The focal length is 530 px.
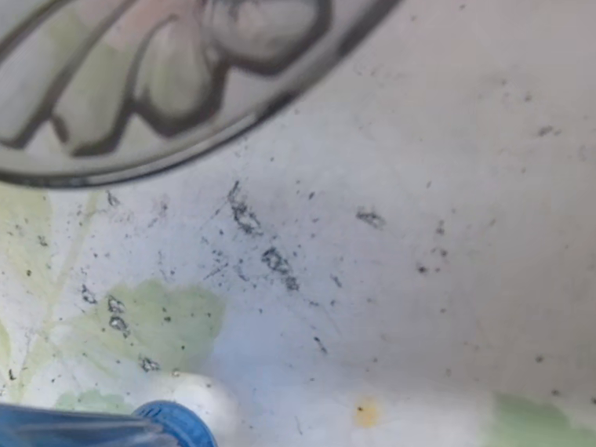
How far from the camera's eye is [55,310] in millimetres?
163

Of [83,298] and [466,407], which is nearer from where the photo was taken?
[466,407]

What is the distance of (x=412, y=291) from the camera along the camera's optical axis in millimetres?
138

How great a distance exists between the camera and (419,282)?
138mm

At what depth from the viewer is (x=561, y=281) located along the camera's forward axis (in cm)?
13.1

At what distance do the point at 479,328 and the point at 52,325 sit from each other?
0.422 ft

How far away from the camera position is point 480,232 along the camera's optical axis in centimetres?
13.4

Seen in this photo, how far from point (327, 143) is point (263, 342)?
53 millimetres

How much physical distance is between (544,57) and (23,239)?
15.0 cm

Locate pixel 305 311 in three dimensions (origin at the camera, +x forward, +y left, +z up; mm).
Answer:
(144, -1, -23)

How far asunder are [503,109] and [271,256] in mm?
62

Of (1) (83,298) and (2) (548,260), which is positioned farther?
(1) (83,298)

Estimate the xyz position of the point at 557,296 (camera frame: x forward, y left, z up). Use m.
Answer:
(0.131, -0.058, -0.017)

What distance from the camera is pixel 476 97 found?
5.22 inches

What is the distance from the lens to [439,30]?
0.437 ft

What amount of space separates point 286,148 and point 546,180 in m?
0.060

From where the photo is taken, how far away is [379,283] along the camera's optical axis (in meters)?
0.140

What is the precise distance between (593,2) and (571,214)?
40 mm

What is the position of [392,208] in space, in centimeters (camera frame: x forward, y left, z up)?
(13.8, -2.2, 0.2)

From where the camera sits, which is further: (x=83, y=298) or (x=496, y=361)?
(x=83, y=298)

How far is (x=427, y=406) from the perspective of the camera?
0.457 ft
